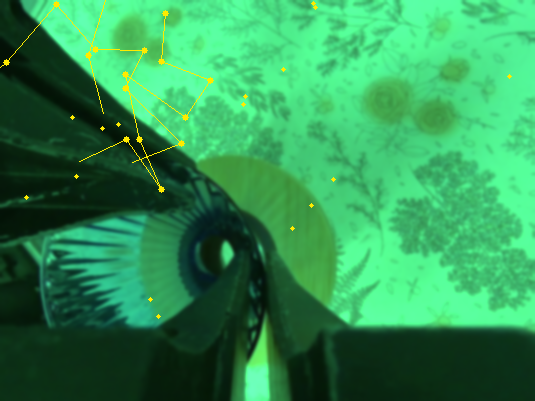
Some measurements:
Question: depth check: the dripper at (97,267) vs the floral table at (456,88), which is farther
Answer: Given the dripper at (97,267) and the floral table at (456,88), the farther one from the lens is the floral table.

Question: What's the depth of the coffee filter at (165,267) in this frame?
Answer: The range from the camera to the coffee filter at (165,267) is 8.0 inches.

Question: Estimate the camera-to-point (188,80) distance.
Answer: In this image, the depth of point (188,80) is roughly 15.5 inches.

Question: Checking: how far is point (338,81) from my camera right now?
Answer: From where the picture was taken, point (338,81) is about 13.6 inches away.

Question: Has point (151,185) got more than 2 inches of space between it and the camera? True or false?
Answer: true

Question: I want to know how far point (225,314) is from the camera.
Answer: Point (225,314) is at a depth of 3.4 inches.

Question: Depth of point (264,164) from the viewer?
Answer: Relative to the camera, point (264,164) sits at a depth of 8.4 inches.

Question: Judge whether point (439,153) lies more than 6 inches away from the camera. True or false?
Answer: true

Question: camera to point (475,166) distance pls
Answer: In camera coordinates, point (475,166) has a depth of 12.2 inches.

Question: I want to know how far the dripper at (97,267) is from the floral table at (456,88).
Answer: Between the dripper at (97,267) and the floral table at (456,88), the distance is 11.5 inches.

